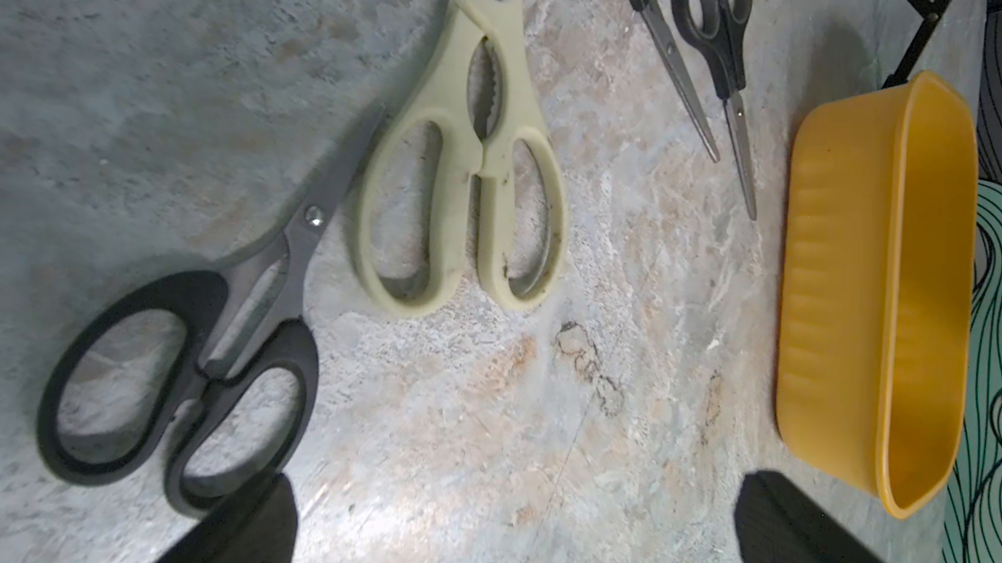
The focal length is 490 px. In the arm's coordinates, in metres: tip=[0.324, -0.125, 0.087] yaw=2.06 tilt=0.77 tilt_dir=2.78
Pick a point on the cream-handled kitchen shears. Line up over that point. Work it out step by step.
Cream-handled kitchen shears: at (487, 17)
Spot straight below the gripper: (372, 387)
Offset right in the picture ≈ 0.034 m
Offset up in the picture ≈ 0.115 m
Picture right, in the arm's axes = (cos(yaw), sin(yaw)) = (cos(2.06), sin(2.06)) = (-0.470, 0.883)
Picture up, in the arm's axes = (-sin(yaw), cos(yaw)) = (-0.883, -0.470)
Move = offset right × picture right + offset up × picture up = 0.034 × (-0.470, 0.883) + 0.115 × (-0.883, -0.470) = (-0.118, -0.024) m
Target = tip + move = (0.324, -0.125) + (-0.118, -0.024) = (0.206, -0.149) m
Length of the move = √((-0.118)² + (-0.024)²) = 0.120 m
Lined up to begin with (within 0.02 m)? 0.120 ≥ 0.02, so no
